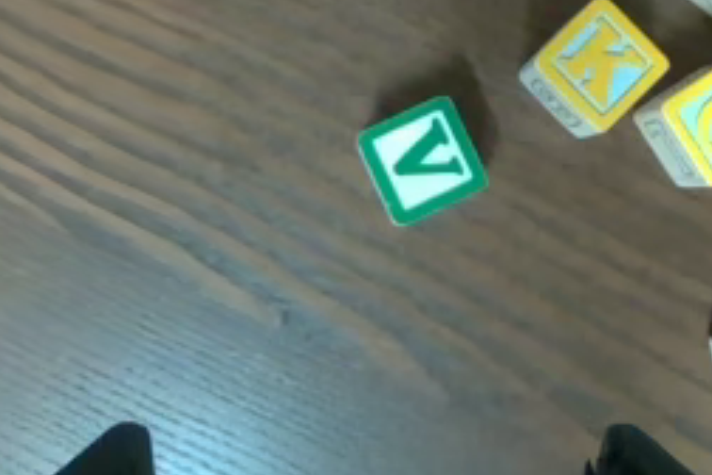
Query: which way must the yellow-faced cube at column 594, row 69 travel sideways to end up centred in the photo?
Result: Left
Query: Does the yellow-faced cube at column 594, row 69 measure wider than 1.6 centimetres? True or false?
Result: True
